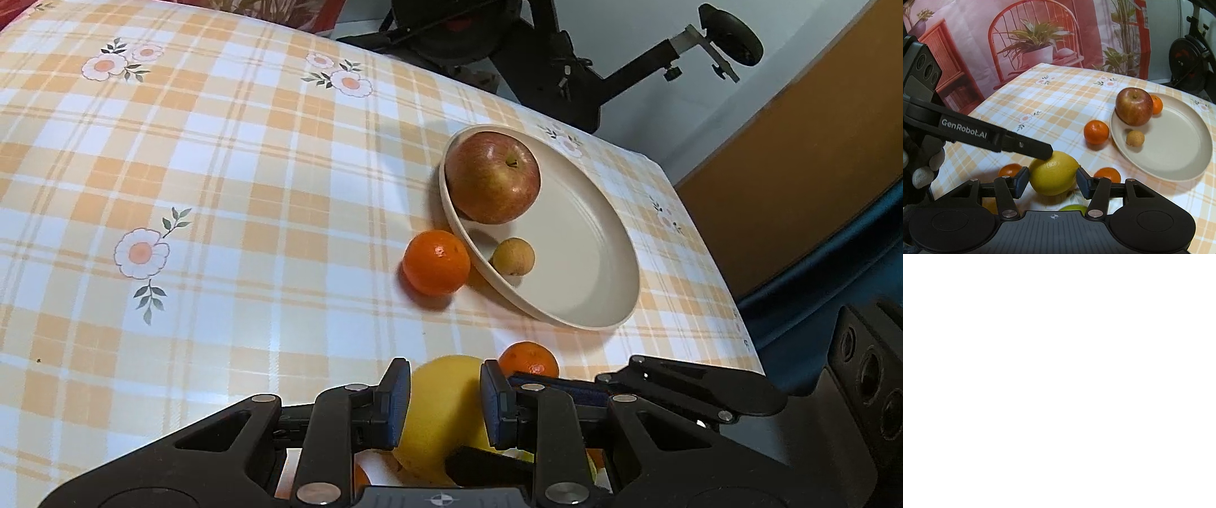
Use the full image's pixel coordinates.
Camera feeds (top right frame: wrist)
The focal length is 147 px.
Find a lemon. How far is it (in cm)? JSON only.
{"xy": [1054, 173], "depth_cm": 13.4}
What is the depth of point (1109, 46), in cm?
63.1
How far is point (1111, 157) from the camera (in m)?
0.20
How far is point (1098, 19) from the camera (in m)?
0.51
